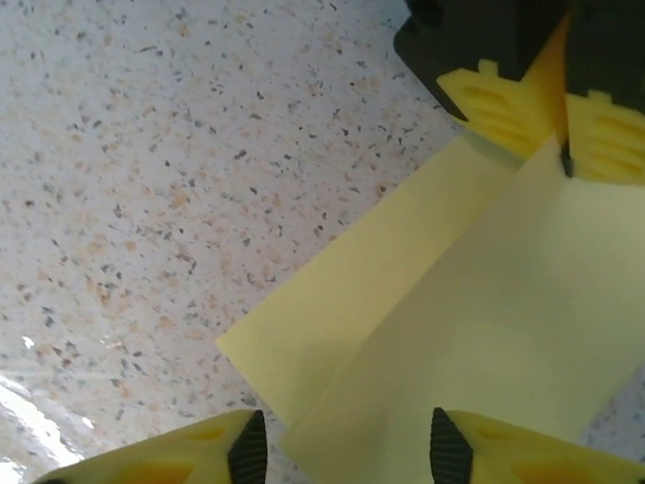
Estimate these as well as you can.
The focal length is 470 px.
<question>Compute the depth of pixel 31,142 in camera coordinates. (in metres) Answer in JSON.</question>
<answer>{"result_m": 0.149}</answer>
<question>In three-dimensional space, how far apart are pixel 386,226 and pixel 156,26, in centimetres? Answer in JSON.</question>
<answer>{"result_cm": 10.3}</answer>
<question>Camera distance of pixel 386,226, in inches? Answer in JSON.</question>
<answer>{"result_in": 6.0}</answer>
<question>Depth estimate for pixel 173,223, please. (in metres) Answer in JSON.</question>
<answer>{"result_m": 0.147}</answer>
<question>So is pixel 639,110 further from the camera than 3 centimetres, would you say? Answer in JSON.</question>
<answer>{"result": true}</answer>
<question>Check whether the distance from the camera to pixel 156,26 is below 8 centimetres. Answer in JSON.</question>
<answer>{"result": false}</answer>
